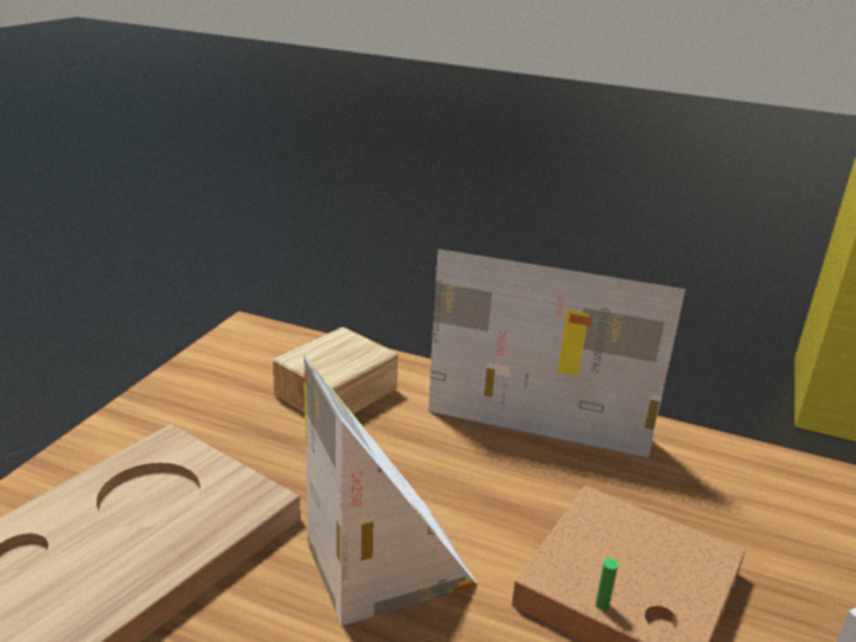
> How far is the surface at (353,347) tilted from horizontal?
0 degrees
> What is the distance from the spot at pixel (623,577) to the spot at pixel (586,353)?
12 cm
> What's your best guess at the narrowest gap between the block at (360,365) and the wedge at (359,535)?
8 cm
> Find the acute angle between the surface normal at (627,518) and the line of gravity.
0 degrees
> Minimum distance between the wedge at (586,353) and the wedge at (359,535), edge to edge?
8 cm
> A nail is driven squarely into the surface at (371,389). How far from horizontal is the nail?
0 degrees
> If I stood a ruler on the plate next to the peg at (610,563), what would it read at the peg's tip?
2 cm
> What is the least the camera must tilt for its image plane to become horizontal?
62 degrees
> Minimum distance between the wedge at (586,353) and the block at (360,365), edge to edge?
2 cm
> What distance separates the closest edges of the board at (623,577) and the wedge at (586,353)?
5 cm
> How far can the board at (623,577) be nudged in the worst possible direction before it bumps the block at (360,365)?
13 cm
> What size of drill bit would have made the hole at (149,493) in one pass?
4 cm
